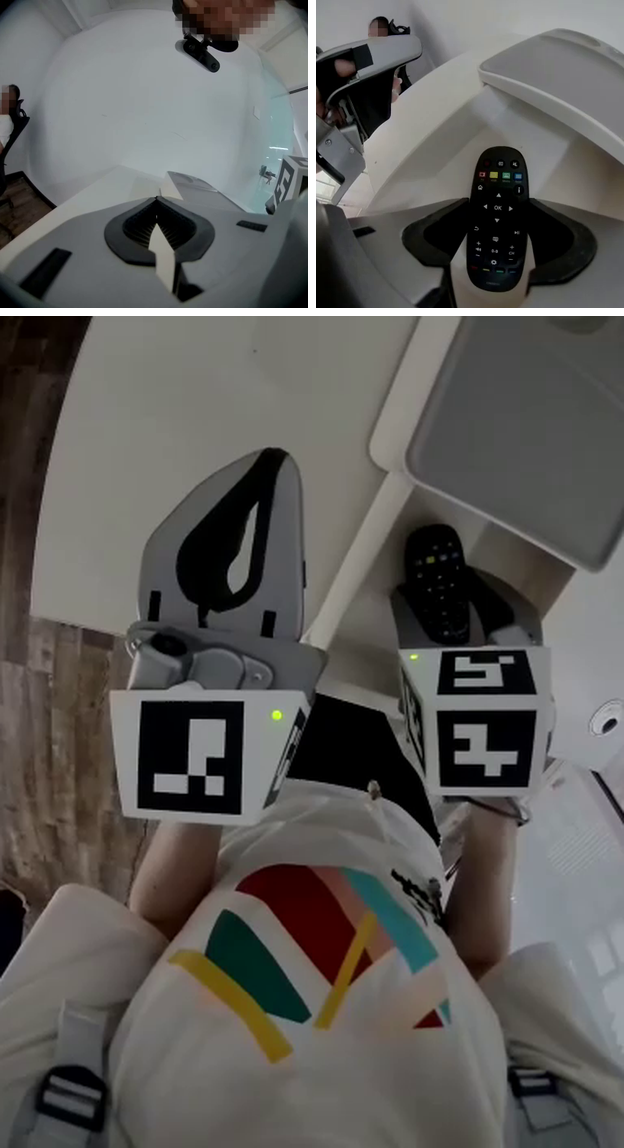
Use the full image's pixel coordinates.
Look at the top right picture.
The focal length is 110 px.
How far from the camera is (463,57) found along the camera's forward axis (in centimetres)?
26.7

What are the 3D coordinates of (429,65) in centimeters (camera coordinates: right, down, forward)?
(-56.9, -108.6, 124.4)

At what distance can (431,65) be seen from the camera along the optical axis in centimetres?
121.7

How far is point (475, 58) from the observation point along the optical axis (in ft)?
0.82

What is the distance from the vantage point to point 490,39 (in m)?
0.41

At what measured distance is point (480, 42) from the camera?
1.505 ft

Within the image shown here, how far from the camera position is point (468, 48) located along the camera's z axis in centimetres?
56.4

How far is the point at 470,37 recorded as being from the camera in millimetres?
474

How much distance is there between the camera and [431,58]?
108.7 cm

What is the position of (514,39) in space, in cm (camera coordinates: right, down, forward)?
(13.4, -40.8, 27.5)
